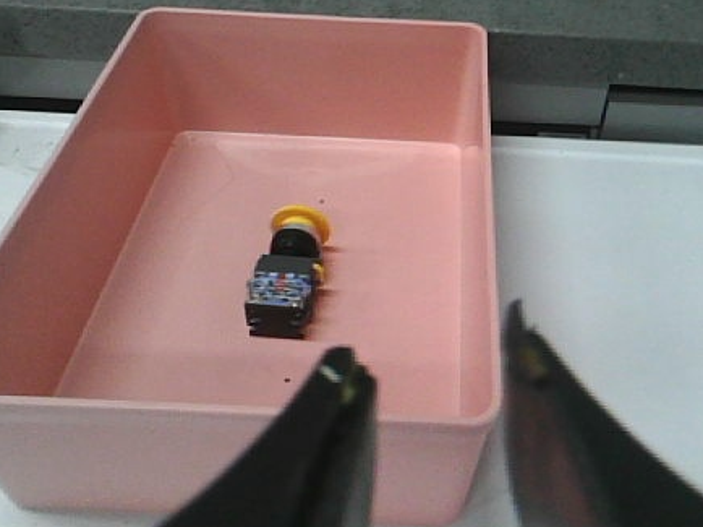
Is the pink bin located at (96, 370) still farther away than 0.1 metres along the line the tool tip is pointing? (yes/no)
yes
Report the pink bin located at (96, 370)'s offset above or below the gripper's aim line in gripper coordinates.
You'd move 18.3 centimetres down.
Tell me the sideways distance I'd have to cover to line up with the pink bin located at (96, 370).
About 18.5 centimetres to the left, I think.
